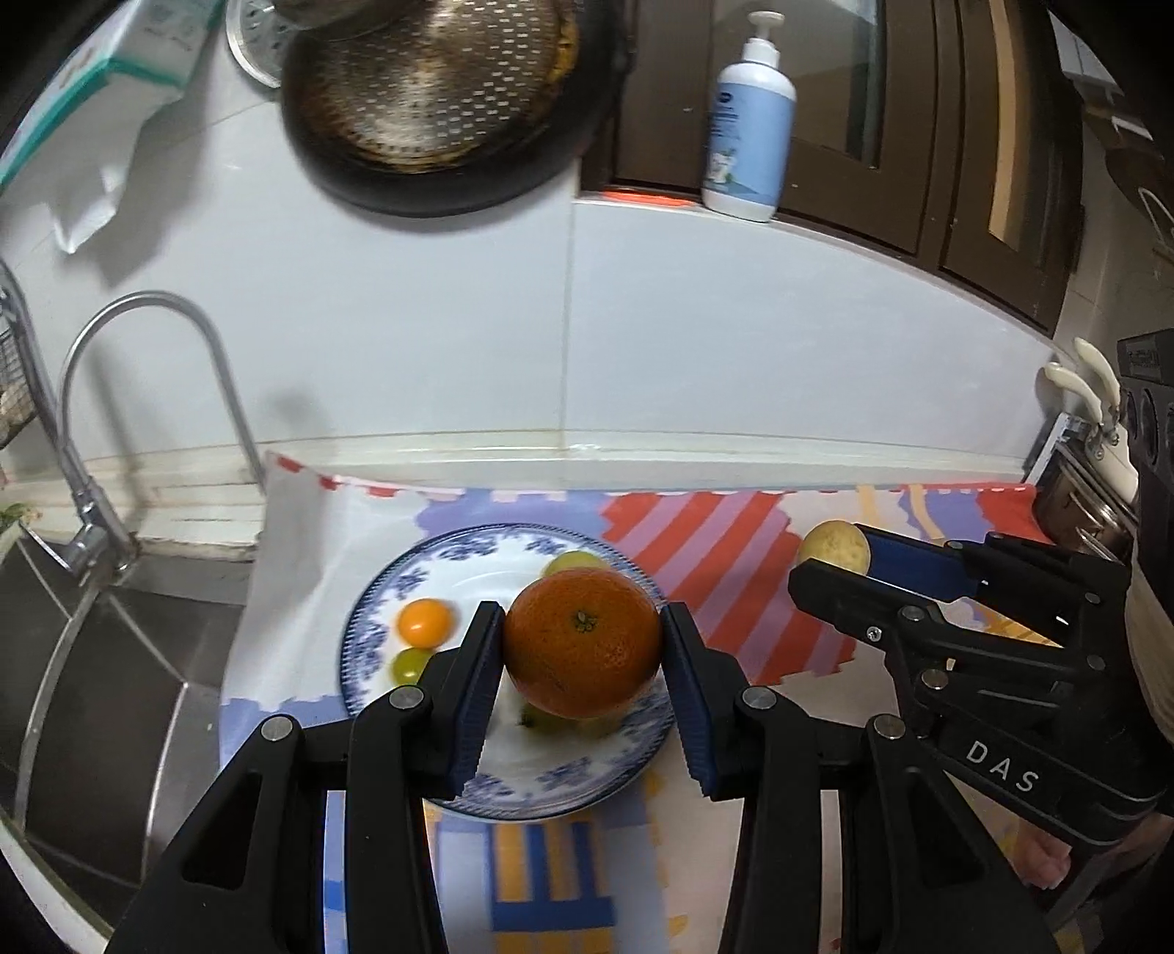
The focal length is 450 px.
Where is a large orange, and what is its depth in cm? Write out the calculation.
Pixel: (580, 630)
Edge pixels: (503, 643), (660, 643)
Apparent size = 660 - 503 = 157 px
Actual size ≈ 3.9 cm
Distance = focal length · actual size / apparent size = 450 · 3.9 / 157 = 11.2 cm
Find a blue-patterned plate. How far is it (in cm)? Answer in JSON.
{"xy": [532, 773], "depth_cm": 21.0}
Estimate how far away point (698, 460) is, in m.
0.388
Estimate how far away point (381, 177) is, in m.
0.203
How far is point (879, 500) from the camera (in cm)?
41.7
